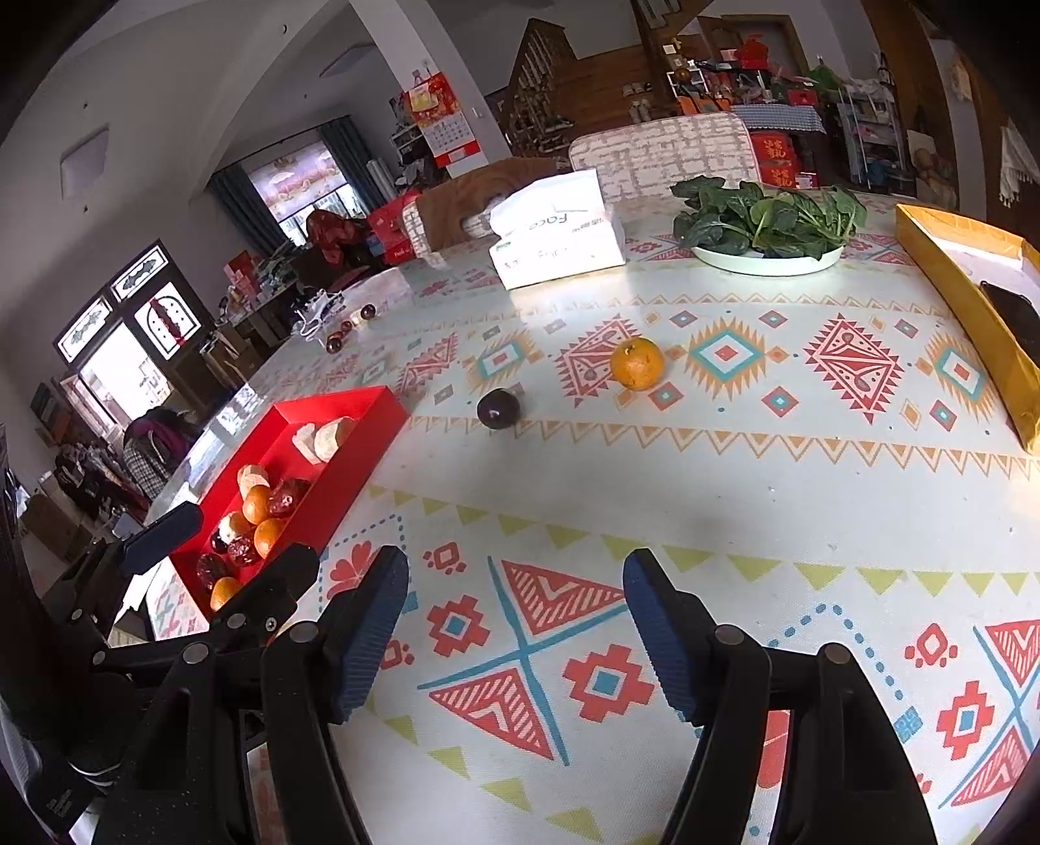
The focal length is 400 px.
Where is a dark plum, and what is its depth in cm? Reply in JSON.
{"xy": [498, 408], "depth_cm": 25.4}
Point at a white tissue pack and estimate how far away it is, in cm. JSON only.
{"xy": [556, 231], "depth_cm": 36.6}
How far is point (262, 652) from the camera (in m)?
0.064
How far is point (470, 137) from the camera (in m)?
1.975
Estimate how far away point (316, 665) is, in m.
0.066
